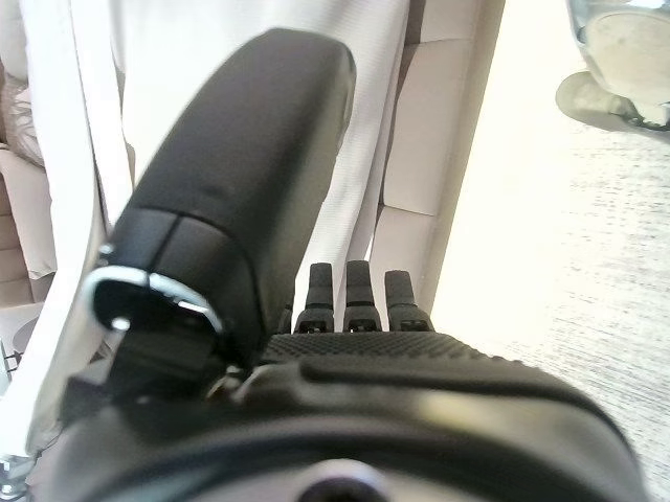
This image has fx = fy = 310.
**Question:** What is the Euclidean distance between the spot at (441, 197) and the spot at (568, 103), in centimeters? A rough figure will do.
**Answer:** They're about 30 cm apart.

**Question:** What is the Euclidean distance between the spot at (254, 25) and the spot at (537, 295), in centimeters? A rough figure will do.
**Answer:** They're about 68 cm apart.

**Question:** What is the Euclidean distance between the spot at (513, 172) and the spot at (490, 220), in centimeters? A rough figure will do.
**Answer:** They're about 10 cm apart.

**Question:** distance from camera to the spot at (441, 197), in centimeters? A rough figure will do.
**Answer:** 50 cm.

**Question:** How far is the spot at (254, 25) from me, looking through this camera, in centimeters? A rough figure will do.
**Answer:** The depth is 40 cm.

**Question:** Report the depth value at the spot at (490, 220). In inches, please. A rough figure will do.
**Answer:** I'd say 27 in.

